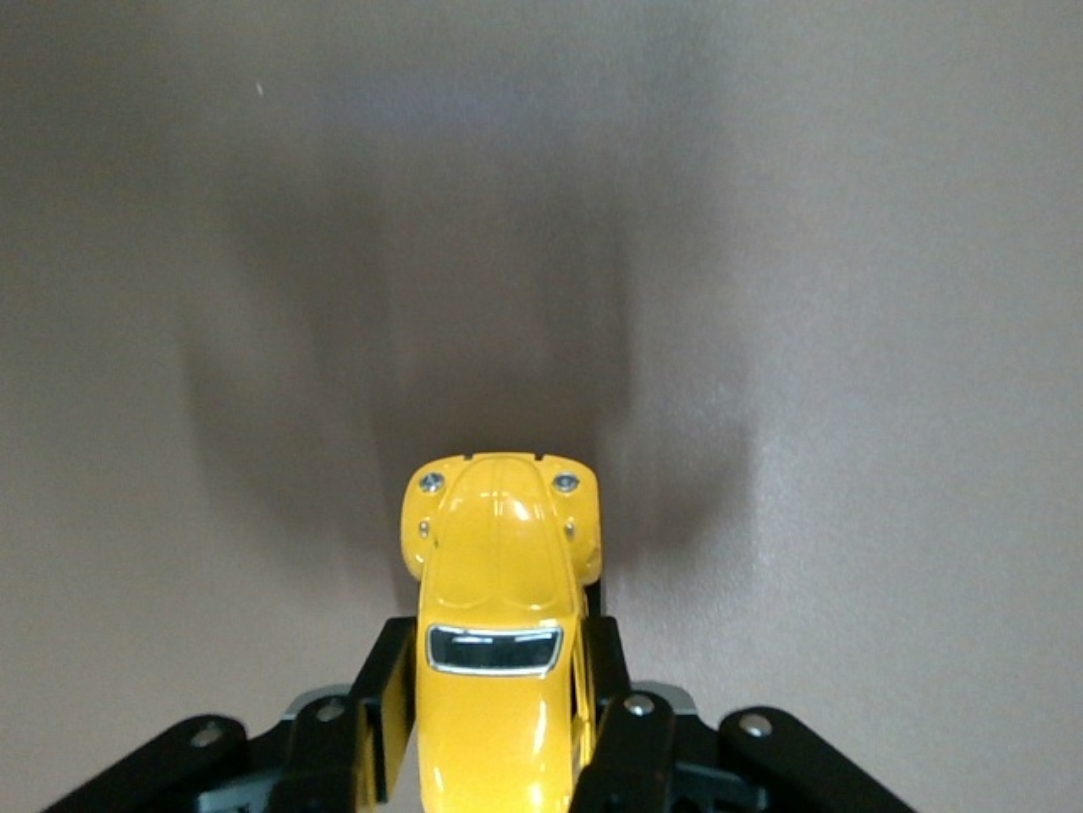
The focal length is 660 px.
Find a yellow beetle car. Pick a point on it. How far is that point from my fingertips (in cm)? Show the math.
Where the fingertips would meet: at (502, 647), depth ≈ 16.4 cm
Yellow beetle car: at (501, 525), depth ≈ 13.3 cm
Forward = object depth − fingertip depth = 13.3 − 16.4 = -3.1 cm
Right of the fingertips ≈ 0.2 cm
Down from the fingertips ≈ -3.6 cm
Distance = √(forward² + right² + down²) = √((-3.1)² + 0.2² + (-3.6)²) = 4.8 cm
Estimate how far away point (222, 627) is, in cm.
17.8
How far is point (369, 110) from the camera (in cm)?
15.2
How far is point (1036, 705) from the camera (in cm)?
15.9
